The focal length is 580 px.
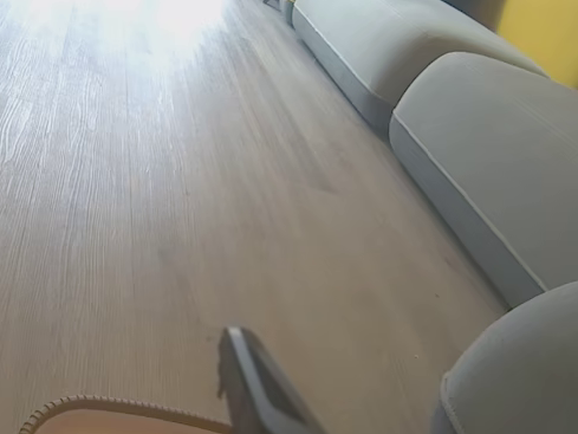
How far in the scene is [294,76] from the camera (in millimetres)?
2194

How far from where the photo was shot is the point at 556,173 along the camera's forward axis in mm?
1323

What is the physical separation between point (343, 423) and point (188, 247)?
389 mm

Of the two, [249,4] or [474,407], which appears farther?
[249,4]

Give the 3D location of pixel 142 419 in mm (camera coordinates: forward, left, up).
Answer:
(487, 126, -179)

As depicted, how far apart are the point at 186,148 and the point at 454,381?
2.621ft

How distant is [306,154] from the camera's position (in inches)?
63.77

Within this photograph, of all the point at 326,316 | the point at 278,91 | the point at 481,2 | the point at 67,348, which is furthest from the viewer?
the point at 481,2

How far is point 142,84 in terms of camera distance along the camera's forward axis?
1554 millimetres

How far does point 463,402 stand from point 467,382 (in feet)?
0.083

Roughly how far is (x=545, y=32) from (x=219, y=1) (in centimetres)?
130.3

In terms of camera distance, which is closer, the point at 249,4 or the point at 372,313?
the point at 372,313

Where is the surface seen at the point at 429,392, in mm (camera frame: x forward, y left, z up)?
(995, -219, -282)

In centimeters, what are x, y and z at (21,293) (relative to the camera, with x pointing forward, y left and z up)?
(73.2, 36.1, -10.2)

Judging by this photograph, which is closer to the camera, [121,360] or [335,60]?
[121,360]

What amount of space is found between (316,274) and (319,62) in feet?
4.938

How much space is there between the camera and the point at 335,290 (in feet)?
3.683

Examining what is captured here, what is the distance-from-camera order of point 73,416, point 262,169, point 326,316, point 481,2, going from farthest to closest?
point 481,2 → point 262,169 → point 326,316 → point 73,416

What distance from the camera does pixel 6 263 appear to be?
76.7cm

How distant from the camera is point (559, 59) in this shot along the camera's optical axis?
2.166 meters

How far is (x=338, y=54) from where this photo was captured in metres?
2.259

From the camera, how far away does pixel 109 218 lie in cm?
97.8

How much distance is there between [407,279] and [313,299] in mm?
293
